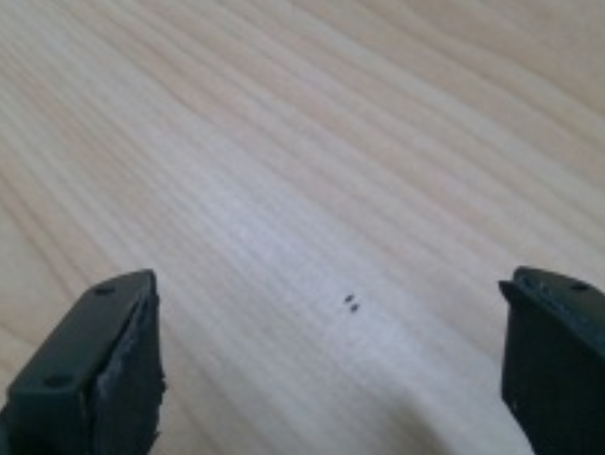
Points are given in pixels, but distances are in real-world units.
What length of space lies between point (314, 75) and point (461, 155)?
4.1cm

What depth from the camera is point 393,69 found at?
0.539ft

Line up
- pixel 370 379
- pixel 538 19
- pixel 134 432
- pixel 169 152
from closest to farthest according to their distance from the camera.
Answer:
1. pixel 134 432
2. pixel 370 379
3. pixel 169 152
4. pixel 538 19

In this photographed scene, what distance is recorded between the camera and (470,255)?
140mm

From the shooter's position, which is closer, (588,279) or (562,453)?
(562,453)

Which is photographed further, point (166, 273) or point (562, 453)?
point (166, 273)

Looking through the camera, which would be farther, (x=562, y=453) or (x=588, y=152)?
(x=588, y=152)

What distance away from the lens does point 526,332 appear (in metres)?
0.089

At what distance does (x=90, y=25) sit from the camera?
0.159 m

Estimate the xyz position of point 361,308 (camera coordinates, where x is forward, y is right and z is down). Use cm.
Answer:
(13.1, 1.2, 1.7)

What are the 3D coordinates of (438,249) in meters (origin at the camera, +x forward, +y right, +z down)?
(0.140, 0.029, 0.005)

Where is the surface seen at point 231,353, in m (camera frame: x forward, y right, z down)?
(0.122, -0.014, 0.024)

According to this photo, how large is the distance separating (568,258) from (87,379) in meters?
0.113

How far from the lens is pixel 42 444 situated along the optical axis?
6.3 centimetres

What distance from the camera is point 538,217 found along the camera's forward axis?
0.486ft

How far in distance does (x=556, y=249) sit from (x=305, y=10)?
87mm

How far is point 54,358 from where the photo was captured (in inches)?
2.73

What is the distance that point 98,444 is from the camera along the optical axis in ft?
0.212

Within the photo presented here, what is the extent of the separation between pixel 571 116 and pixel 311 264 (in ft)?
0.264

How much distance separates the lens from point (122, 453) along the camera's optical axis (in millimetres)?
72

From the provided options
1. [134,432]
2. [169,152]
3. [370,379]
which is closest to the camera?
[134,432]

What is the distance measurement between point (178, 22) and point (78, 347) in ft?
0.367
